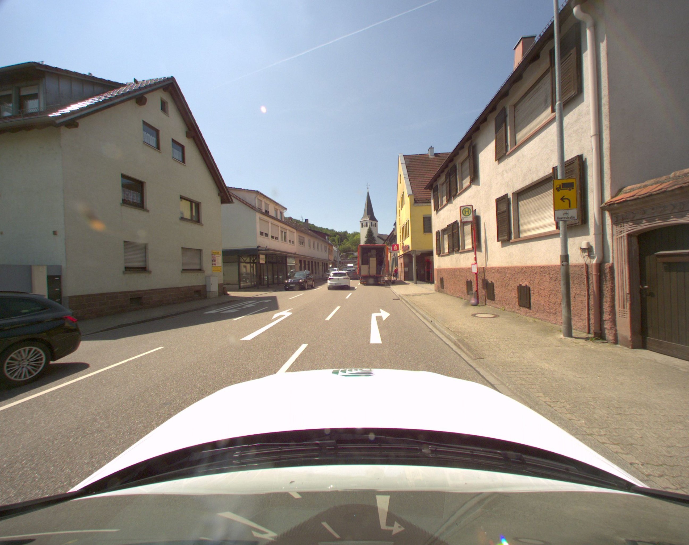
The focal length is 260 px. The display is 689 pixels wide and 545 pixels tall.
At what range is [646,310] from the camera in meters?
4.32

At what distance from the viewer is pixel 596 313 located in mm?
4911

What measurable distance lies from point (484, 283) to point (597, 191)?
198 inches

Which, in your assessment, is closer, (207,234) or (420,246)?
(207,234)

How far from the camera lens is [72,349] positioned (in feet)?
14.6

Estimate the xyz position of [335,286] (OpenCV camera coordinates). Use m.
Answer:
(-1.02, 1.14, 19.26)

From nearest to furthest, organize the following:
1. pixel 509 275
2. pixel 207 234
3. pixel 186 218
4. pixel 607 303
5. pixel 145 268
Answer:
pixel 607 303
pixel 509 275
pixel 145 268
pixel 186 218
pixel 207 234

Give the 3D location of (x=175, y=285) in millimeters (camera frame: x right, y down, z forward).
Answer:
(-9425, 765, 13949)

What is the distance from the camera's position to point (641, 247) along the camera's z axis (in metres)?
4.37

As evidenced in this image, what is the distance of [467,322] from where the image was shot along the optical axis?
6745 mm

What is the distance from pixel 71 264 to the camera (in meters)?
9.32

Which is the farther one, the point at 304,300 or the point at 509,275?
the point at 304,300

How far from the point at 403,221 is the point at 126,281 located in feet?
77.4

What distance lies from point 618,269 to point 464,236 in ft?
23.9

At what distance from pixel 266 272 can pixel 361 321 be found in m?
24.2

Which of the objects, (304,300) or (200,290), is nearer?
(304,300)

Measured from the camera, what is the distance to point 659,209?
12.9ft

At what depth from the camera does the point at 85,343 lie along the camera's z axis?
4706mm

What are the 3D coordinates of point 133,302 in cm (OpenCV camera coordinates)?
(-988, 143, 1182)

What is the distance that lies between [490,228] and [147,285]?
49.6 ft

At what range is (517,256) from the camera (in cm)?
756

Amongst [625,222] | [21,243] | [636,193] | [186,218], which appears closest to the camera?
[636,193]

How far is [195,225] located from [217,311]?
695 centimetres
